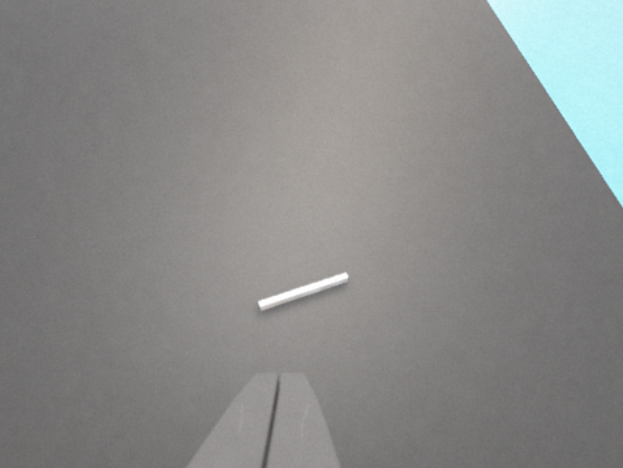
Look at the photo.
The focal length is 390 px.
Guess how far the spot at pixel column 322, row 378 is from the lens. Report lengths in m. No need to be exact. 0.17
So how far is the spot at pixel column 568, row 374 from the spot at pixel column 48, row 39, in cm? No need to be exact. 39
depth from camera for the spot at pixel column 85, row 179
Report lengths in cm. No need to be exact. 21
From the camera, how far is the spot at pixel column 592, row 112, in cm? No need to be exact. 150
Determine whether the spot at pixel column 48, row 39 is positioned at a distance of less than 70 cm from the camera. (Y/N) Y.
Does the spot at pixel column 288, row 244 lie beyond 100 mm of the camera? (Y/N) Y.
